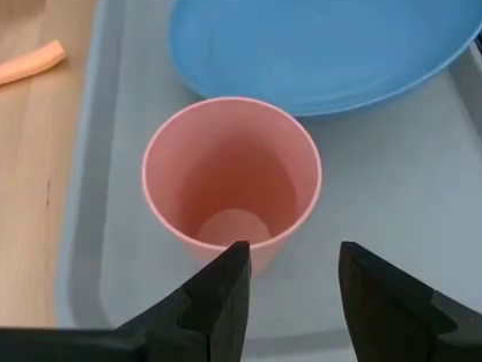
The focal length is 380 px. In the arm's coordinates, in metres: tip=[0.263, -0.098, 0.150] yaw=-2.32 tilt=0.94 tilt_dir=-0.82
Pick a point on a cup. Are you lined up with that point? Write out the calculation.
Cup: pixel (231, 168)
Where the gripper would land if lowered vertically: (257, 355)
Error right in the image ≈ -0.021 m
Error up in the image ≈ 0.101 m
Image right, in the arm's axes = (cos(yaw), sin(yaw)) = (cos(-2.32), sin(-2.32)) = (-0.681, -0.732)
Image up, in the arm's axes = (-sin(yaw), cos(yaw)) = (0.732, -0.681)
Move = error right × image right + error up × image up = -0.021 × (-0.681, -0.732) + 0.101 × (0.732, -0.681) = (0.088, -0.053) m
New position = tip + move = (0.263, -0.098) + (0.088, -0.053) = (0.351, -0.151) m
Distance to move = √(0.088² + (-0.053)²) = 0.103 m
Lined up (within 0.02 m)? 0.103 ≥ 0.02, so no
